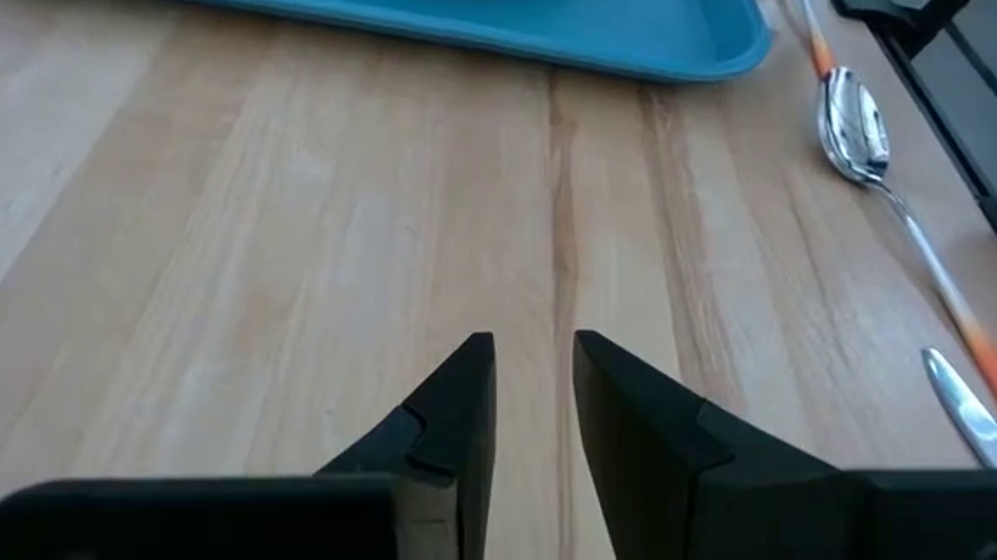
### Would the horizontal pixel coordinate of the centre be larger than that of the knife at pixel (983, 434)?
No

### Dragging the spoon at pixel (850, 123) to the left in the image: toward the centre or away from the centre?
Toward the centre

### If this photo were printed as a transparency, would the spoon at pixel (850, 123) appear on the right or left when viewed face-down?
Left

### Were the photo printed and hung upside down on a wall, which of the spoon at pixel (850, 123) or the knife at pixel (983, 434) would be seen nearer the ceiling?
The knife

